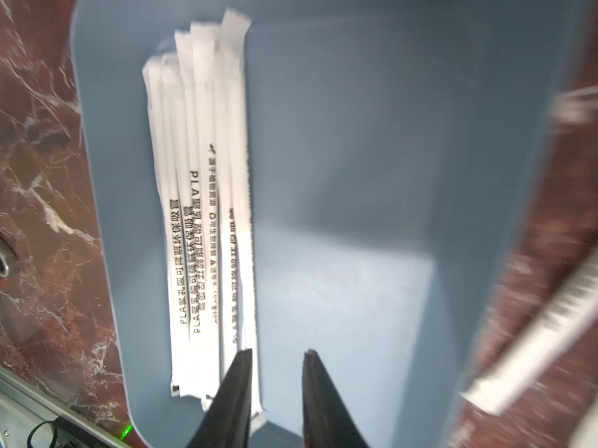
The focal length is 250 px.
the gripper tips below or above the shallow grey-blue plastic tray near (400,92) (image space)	below
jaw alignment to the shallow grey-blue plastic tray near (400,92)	right 56 millimeters / up 84 millimeters
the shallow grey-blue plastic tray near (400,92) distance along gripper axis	64 millimeters
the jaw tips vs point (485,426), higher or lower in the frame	higher
